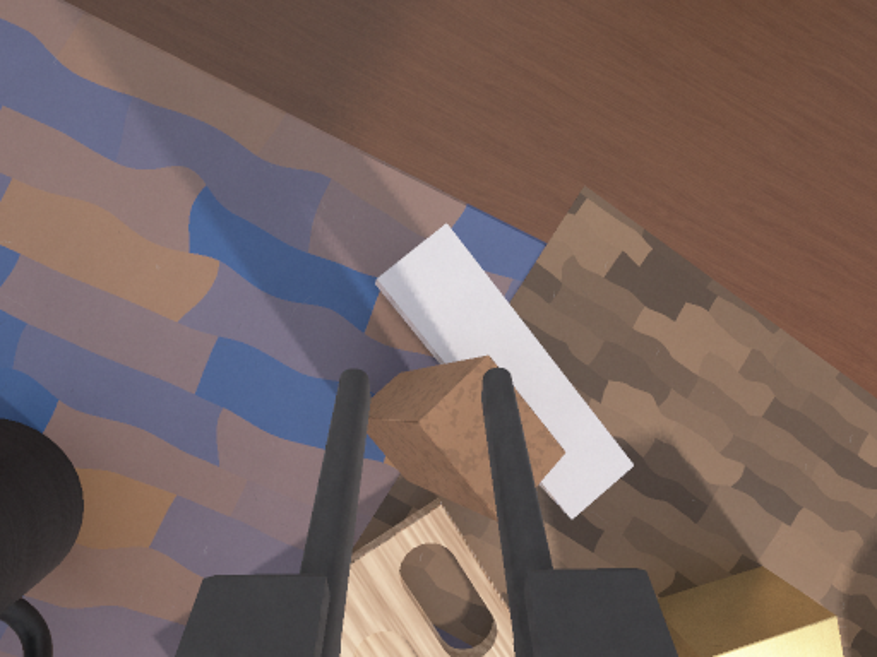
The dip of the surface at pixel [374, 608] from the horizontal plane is 0°.
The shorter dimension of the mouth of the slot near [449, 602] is 0.03m.
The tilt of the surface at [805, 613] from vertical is 0°.
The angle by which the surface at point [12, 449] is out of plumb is 0°.
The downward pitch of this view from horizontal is 82°.
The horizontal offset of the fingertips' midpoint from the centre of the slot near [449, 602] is 0.14m.
